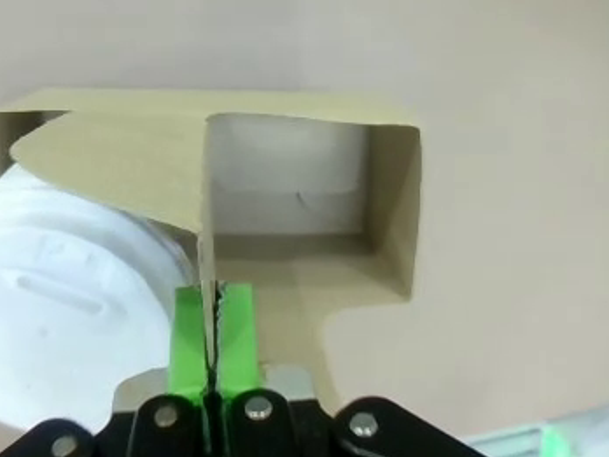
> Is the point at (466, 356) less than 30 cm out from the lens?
No
